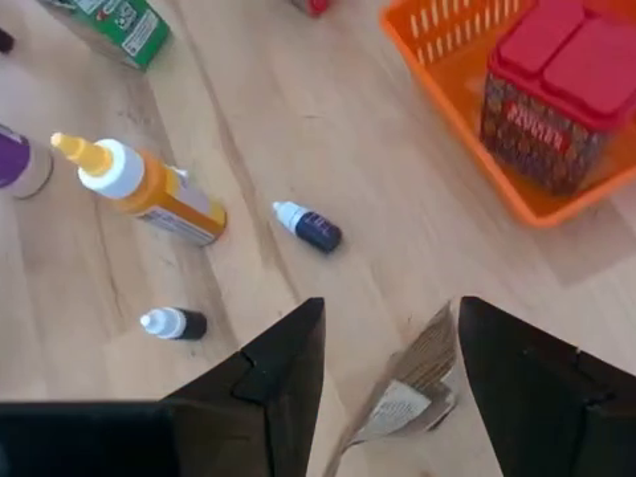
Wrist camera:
Query: Depth of the red box located at (x=559, y=85) from the viewer? [cm]
Result: 17.0
Query: What's the camera depth reading for pixel (x=578, y=146)? [cm]
Result: 18.4
Query: What distance is pixel (x=154, y=37) from the camera at? [cm]
Result: 34.6
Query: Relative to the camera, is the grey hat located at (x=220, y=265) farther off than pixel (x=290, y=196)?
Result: grey hat not visible
